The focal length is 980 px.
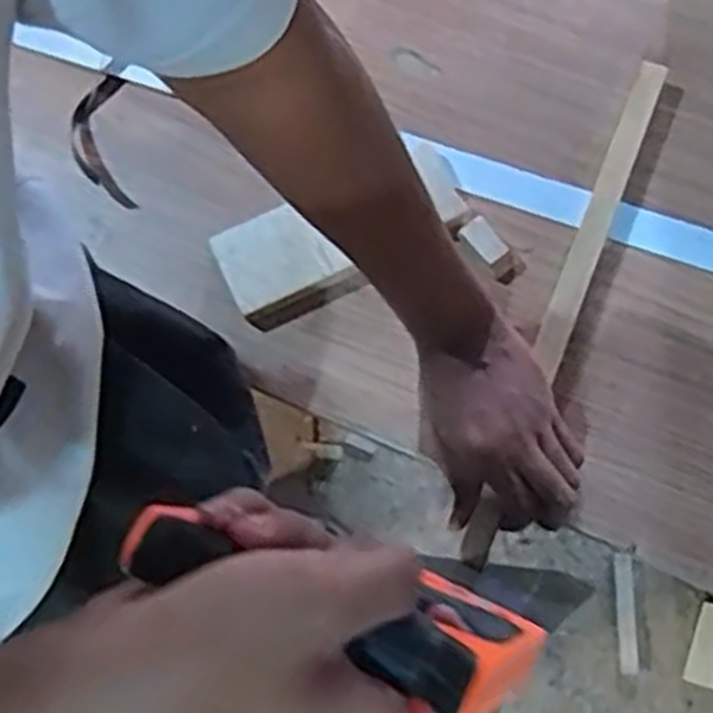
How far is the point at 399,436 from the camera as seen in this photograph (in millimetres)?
627

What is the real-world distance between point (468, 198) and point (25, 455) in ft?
1.137

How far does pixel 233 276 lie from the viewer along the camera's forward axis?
64.6cm

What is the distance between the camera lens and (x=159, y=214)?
2.238ft

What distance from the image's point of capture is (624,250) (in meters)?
0.640

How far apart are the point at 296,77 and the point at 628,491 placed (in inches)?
13.77

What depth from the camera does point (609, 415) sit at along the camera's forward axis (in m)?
0.614

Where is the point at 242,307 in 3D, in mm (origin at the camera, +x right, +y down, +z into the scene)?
(-74, -32, 646)

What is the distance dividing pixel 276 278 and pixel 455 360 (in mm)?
136

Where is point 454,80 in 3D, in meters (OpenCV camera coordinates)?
(0.069, -0.196, 0.684)

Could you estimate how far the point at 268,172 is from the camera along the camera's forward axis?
0.462m

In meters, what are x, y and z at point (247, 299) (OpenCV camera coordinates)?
(-0.069, -0.037, 0.640)

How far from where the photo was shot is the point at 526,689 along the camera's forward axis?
127.0 cm

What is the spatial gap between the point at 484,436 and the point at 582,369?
10.0cm

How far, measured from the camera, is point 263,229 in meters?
0.653

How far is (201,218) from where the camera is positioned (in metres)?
0.681
